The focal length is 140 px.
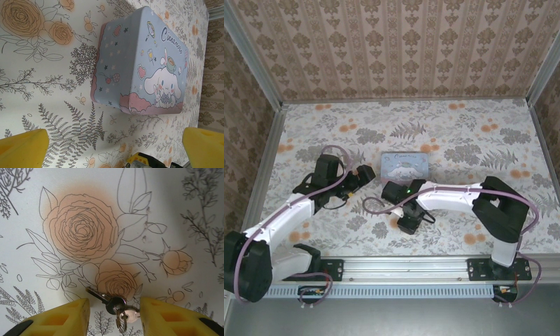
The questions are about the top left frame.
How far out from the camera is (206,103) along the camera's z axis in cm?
68.1

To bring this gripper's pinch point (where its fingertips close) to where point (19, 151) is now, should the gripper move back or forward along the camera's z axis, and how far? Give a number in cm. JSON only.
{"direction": "back", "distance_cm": 2.7}

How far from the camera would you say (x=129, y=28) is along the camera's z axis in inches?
6.43

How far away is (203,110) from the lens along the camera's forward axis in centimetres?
68.5

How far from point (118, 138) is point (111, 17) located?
0.21 m

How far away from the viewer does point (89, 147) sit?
20.6cm

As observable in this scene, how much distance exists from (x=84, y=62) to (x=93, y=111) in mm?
75

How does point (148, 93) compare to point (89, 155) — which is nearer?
point (148, 93)

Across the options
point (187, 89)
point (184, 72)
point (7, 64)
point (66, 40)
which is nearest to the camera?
point (7, 64)

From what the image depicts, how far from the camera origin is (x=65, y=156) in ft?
0.58

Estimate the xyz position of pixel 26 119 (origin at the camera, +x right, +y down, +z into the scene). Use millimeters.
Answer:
(-92, 38, 144)

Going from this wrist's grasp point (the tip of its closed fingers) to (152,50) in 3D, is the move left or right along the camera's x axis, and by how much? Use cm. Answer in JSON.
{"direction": "right", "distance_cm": 4.8}

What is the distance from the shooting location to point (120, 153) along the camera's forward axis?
25.9 cm

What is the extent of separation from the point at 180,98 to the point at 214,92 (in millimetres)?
556

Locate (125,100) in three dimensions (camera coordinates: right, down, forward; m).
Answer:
(0.014, 0.018, 0.149)

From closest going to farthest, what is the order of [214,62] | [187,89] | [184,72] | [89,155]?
[89,155] < [184,72] < [187,89] < [214,62]

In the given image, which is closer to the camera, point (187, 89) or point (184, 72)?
point (184, 72)

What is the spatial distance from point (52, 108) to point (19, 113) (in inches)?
1.34

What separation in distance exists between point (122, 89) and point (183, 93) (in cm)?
16.5

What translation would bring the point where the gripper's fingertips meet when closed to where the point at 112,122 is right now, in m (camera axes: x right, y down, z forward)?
(-0.002, 0.033, 0.144)

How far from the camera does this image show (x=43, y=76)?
6.04 inches

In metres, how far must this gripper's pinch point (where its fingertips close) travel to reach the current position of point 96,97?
0.10

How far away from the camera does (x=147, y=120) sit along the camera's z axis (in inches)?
12.60

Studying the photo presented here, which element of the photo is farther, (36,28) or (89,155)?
(89,155)

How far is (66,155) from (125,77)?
5.12 inches

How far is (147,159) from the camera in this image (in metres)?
0.23

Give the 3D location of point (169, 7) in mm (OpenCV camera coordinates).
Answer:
(149, -205, 362)
